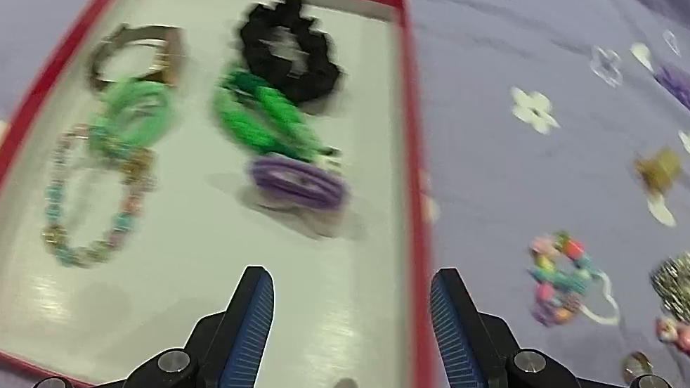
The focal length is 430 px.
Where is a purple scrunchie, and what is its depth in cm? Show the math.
Pixel: (287, 180)
Opposite edges: (249, 170), (346, 194)
Size in the image = √((346 - 249)² + (194 - 170)²) = 100 px
Real size ≈ 4.7 cm
Distance = focal length × real size / size in the image = 430 × 4.7 / 100 = 20.2 cm
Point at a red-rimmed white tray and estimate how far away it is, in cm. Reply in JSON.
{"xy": [345, 362], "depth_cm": 17.9}
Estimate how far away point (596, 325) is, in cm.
22.0
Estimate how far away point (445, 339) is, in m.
0.102
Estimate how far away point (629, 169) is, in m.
0.316
